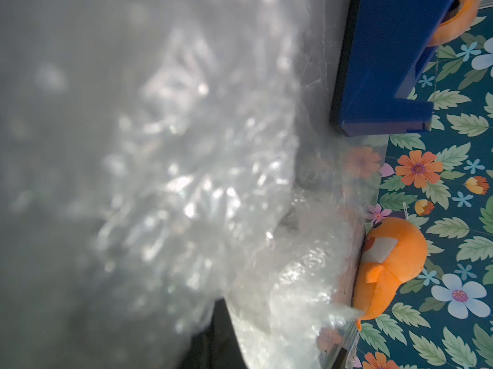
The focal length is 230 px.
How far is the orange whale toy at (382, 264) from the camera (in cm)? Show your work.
True size ≈ 17.5 cm
Edge pixels: (353, 296), (417, 228)
Size in pixels = √((417 − 353)² + (296 − 228)²) = 93 px
Distance from the camera = focal length × true size ÷ size in pixels = 230 × 17.5 ÷ 93 = 43.3 cm
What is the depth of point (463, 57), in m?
0.511
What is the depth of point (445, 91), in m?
0.528
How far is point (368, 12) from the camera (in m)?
0.192
